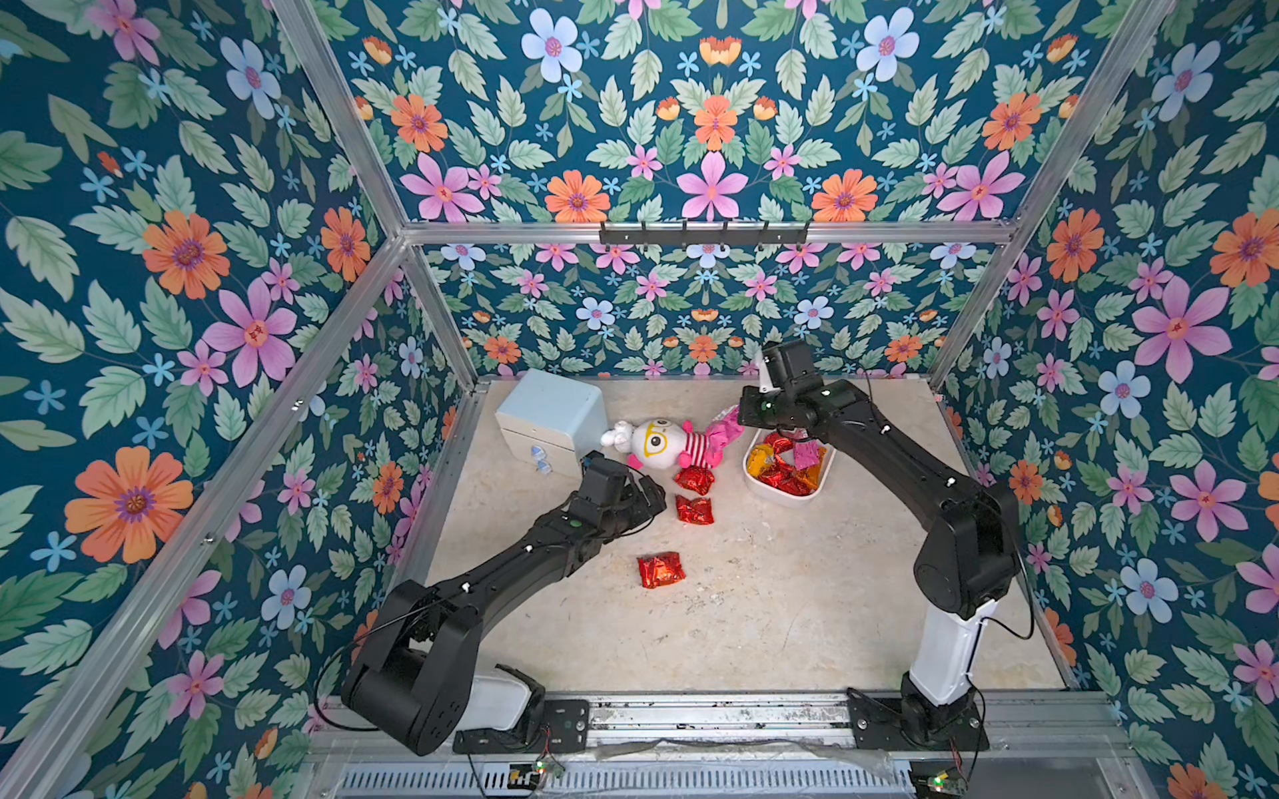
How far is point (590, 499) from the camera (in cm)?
68.7
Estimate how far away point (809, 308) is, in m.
1.111
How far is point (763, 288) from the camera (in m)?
1.074
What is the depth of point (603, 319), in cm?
113.6
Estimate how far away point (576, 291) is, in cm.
107.2
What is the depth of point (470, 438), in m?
1.113
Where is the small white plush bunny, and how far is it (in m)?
(619, 436), 1.056 m
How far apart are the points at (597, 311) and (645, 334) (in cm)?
12.8
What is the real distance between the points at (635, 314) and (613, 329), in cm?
7.2
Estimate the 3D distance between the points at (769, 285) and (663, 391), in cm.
35.2
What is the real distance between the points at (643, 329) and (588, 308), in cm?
13.5
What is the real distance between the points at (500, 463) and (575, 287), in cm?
41.7
